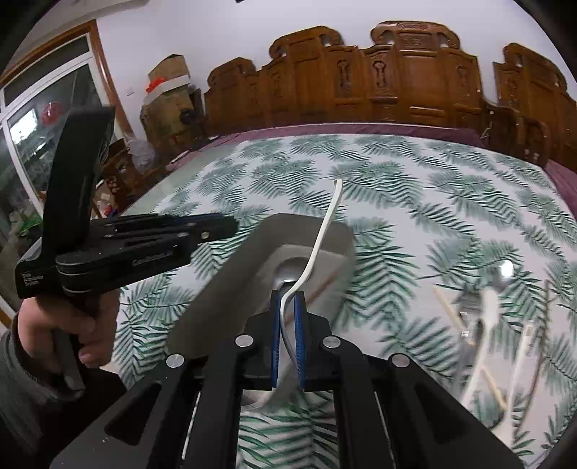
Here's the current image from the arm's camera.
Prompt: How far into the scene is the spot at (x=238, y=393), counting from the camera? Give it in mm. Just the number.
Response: 60

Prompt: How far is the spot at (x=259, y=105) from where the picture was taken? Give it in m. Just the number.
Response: 1.405

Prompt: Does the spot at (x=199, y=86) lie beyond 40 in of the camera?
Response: yes

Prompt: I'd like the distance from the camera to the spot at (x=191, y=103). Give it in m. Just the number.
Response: 1.634

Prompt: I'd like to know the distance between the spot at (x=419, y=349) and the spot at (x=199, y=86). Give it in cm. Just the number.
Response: 236.1

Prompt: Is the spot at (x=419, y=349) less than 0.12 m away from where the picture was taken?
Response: no

